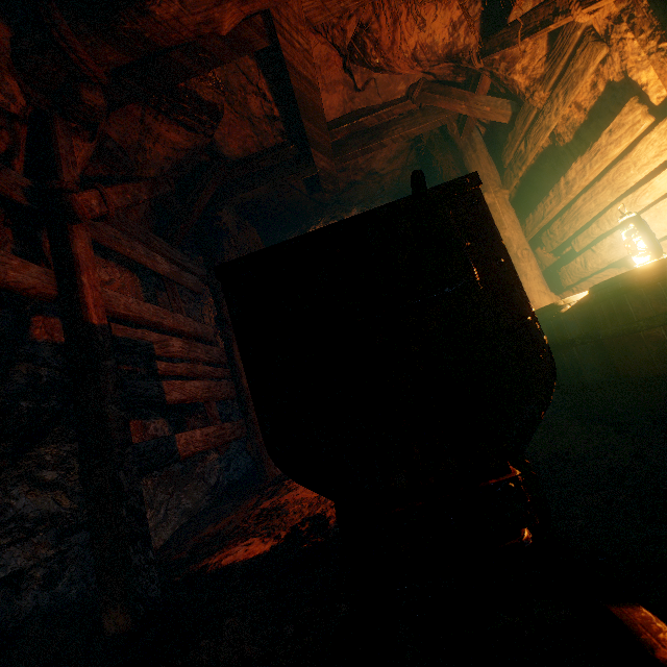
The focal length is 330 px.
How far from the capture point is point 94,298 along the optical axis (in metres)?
2.42

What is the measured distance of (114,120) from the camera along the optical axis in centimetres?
336

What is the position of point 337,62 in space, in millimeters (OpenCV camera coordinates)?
(41, -3067, 3768)

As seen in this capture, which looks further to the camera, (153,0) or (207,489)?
(207,489)

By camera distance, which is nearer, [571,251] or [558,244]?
[558,244]

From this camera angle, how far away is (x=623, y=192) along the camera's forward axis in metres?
2.91

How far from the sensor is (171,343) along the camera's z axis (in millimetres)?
3545

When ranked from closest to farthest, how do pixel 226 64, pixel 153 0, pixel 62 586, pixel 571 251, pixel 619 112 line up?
1. pixel 153 0
2. pixel 62 586
3. pixel 619 112
4. pixel 226 64
5. pixel 571 251

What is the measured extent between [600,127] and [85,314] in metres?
4.63

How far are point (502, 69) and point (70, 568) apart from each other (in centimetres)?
606

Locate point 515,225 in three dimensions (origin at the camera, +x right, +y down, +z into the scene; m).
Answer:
(2.44, -1.45, 4.47)

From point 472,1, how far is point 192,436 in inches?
199

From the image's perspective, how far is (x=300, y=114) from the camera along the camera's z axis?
12.4 feet

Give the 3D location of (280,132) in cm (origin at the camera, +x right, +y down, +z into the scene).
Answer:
(-69, -264, 439)

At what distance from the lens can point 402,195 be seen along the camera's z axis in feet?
22.2

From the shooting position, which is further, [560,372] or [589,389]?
[560,372]

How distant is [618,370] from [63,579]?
4.30m

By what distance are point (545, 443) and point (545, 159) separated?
3482mm

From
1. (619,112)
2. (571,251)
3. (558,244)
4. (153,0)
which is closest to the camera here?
(153,0)

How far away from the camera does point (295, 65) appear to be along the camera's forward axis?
324cm

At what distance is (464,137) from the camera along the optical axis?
4.79m

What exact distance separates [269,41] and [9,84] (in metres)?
2.06

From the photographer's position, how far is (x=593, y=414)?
101 inches
